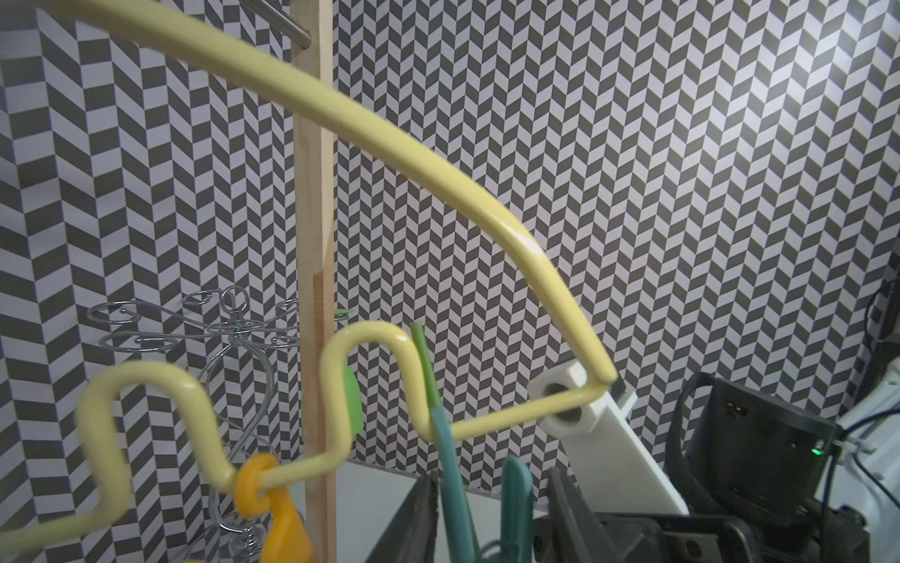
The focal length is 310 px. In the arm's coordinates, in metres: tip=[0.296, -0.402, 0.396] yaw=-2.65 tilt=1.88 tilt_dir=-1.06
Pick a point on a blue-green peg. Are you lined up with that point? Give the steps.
Blue-green peg: pixel (450, 463)
Spot straight below the gripper: (477, 480)
Error right in the image ≈ -0.008 m
Error up in the image ≈ -0.007 m (measured parallel to the ground, though from here the point appears above the landing spot)
Image right, in the arm's axes = (cos(yaw), sin(yaw)) = (cos(-2.65), sin(-2.65)) = (-0.882, -0.472)
Image up, in the arm's axes = (-sin(yaw), cos(yaw)) = (0.472, -0.882)
Move = error right * image right + error up * image up = -0.008 * (-0.882, -0.472) + (-0.007) * (0.472, -0.882) = (0.004, 0.010) m
Goal = tip + move = (0.296, -0.402) + (0.004, 0.010) = (0.300, -0.392) m
Length of the move = sqrt(0.004^2 + 0.010^2) = 0.011 m
Lined up (within 0.02 m)? 0.011 < 0.02, so yes
